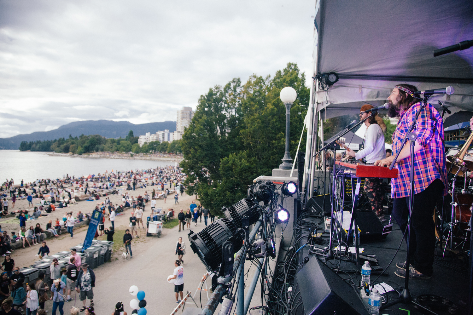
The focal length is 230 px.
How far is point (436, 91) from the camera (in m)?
2.21
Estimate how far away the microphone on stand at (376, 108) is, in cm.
270.5
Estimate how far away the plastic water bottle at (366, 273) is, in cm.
244.1
